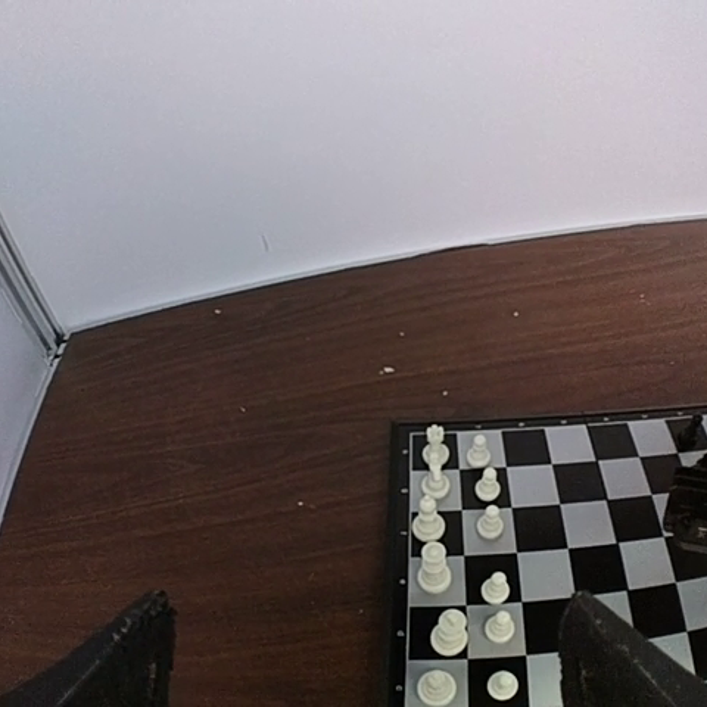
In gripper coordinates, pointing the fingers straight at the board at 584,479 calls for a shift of 14 cm to the right and 10 cm down.
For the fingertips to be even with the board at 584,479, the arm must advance 18 cm.
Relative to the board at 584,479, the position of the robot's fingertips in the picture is lower.
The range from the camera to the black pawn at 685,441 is 30 cm.
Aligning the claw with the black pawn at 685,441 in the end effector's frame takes 23 cm to the right and 9 cm down.
